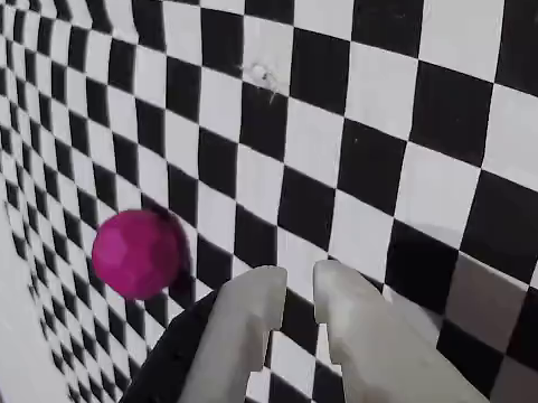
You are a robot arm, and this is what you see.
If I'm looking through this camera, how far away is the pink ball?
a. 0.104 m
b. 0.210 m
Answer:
b. 0.210 m
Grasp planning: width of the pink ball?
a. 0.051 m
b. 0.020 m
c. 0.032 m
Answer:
c. 0.032 m
